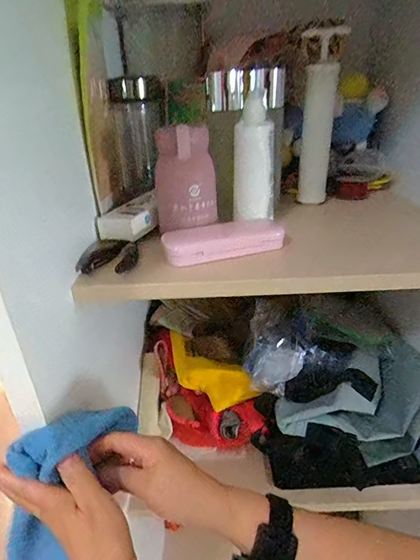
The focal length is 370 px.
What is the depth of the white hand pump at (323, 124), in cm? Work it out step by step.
Edge pixels: (328, 28), (301, 204)
Actual size ≈ 26.1 cm
Apparent size = √((328 - 301)² + (204 - 28)²) = 178 px
Depth = focal length × actual size / apparent size = 370 × 26.1 / 178 = 54.3 cm
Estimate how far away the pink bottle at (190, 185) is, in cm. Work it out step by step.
Edge pixels: (178, 124), (191, 228)
Actual size ≈ 12.4 cm
Apparent size = √((191 - 178)² + (228 - 124)²) = 105 px
Depth = focal length × actual size / apparent size = 370 × 12.4 / 105 = 43.7 cm
